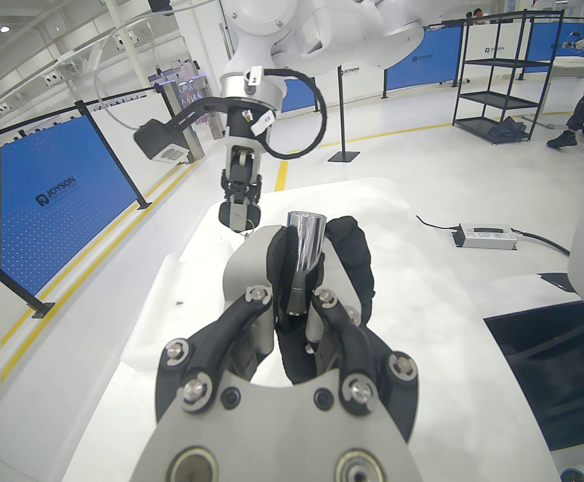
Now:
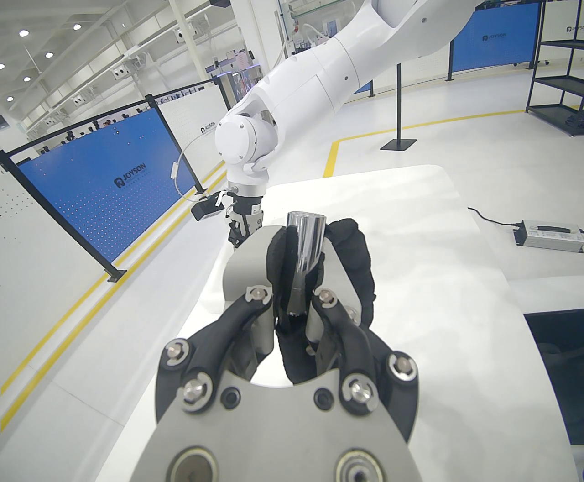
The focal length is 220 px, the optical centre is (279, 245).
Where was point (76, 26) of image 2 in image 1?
[4, 29]
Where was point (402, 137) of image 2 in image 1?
[347, 149]
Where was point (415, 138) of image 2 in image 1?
[358, 151]
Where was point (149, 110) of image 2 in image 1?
[80, 117]
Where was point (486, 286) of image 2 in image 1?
[451, 307]
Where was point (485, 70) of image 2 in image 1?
[415, 88]
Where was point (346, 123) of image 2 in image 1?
[295, 135]
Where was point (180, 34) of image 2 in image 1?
[121, 41]
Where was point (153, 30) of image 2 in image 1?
[91, 36]
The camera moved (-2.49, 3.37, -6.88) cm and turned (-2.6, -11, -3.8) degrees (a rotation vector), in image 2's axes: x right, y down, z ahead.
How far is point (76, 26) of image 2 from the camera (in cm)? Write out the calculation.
Same point in image 1: (4, 29)
Lens distortion: too large to triangulate
Depth ≈ 347.4 cm
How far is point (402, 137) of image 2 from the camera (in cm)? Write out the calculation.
Same point in image 1: (347, 149)
Lens distortion: small
Without the rotation = (347, 149) rotated by (2.6, 11, 3.8) degrees = (407, 134)
Disparity in x = 407 − 402 = 5 px, too small to triangulate
Depth ≈ 244.4 cm
